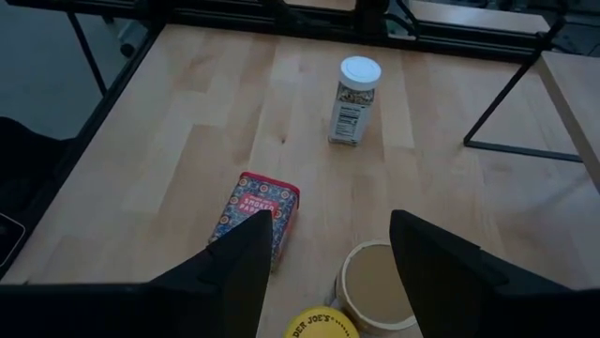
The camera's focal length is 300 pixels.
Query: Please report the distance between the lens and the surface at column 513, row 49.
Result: 54.0cm
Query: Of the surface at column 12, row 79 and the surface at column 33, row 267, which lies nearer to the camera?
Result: The surface at column 33, row 267
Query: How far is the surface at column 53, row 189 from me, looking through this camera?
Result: 34.2cm
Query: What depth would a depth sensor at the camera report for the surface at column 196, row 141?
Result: 39.5cm
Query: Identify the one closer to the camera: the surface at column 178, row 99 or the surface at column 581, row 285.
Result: The surface at column 581, row 285
